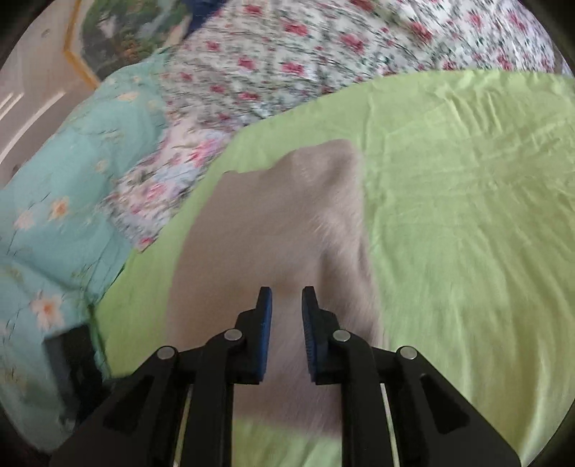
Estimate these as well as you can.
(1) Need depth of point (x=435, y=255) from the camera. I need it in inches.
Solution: Point (x=435, y=255) sits about 6.0 inches away.
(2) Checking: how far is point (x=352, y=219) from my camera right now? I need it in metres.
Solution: The camera is 0.160 metres from point (x=352, y=219).
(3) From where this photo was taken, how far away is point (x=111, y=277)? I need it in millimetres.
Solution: Maybe 468 millimetres.
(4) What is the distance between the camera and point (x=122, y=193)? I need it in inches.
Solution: It's roughly 19.6 inches from the lens.
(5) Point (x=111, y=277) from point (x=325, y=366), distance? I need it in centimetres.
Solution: 64.0 centimetres or so.
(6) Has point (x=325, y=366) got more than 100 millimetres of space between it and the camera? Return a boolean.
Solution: false
